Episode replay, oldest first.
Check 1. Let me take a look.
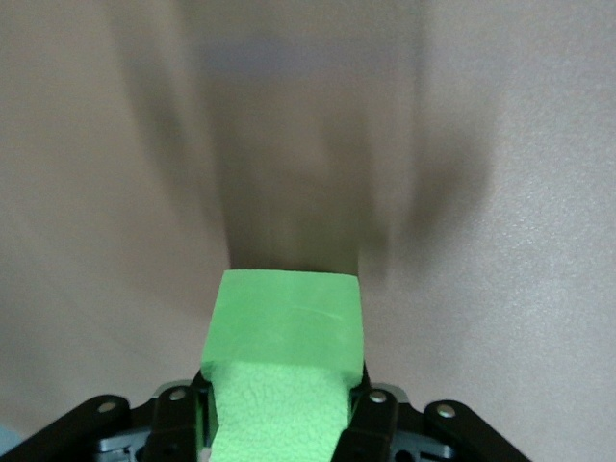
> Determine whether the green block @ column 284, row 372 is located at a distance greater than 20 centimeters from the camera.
Nope
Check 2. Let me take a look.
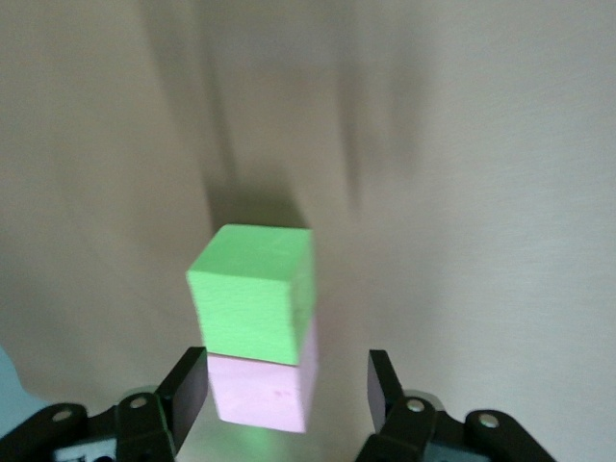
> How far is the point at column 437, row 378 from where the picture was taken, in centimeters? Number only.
26.9
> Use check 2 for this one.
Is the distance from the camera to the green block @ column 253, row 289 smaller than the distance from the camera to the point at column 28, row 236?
Yep
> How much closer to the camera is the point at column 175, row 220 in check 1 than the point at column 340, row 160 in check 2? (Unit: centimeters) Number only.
2.8
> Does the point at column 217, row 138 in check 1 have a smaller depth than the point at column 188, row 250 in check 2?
Yep
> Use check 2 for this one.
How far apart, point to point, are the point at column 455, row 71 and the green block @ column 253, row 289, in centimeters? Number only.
14.7
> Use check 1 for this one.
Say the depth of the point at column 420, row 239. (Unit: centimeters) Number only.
14.7
